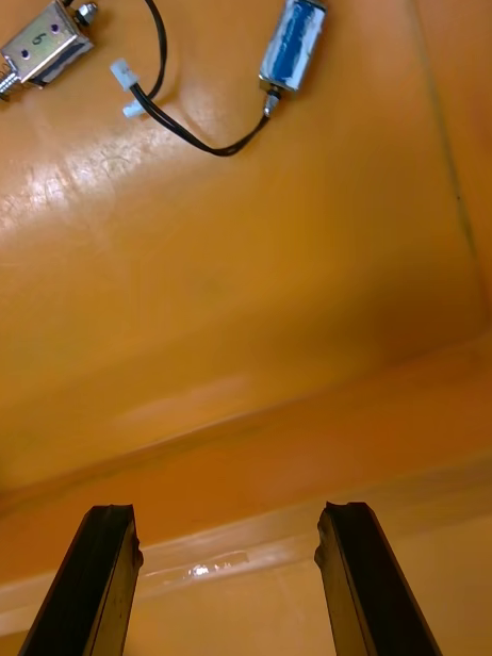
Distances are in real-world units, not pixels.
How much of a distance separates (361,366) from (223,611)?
0.20 metres

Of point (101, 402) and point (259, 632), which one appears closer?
point (101, 402)

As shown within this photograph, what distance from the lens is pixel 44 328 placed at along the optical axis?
0.21 m

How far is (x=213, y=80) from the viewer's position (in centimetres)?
16.4

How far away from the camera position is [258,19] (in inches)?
6.13

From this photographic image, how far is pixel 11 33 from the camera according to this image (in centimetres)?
16.0

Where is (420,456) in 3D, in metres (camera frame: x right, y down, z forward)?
(0.064, 0.048, 0.157)

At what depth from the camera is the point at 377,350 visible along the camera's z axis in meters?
0.21

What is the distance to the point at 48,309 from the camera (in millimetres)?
205

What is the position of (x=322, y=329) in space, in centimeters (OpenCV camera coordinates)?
(3.6, 0.1, 20.3)

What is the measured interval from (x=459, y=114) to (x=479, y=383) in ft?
0.36

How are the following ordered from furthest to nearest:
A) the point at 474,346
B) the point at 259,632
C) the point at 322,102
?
1. the point at 259,632
2. the point at 474,346
3. the point at 322,102

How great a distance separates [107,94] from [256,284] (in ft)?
0.34

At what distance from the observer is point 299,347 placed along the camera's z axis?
8.14 inches

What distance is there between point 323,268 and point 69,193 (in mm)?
119

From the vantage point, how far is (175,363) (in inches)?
8.40

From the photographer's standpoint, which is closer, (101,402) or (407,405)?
(407,405)

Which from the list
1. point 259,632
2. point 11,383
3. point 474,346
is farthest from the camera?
point 259,632

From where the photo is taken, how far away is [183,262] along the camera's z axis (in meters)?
0.19

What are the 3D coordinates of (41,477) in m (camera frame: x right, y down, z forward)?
(-0.123, 0.090, 0.247)

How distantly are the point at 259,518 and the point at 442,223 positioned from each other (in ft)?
0.48

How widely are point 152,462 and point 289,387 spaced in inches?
3.28

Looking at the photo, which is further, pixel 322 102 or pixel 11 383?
pixel 11 383
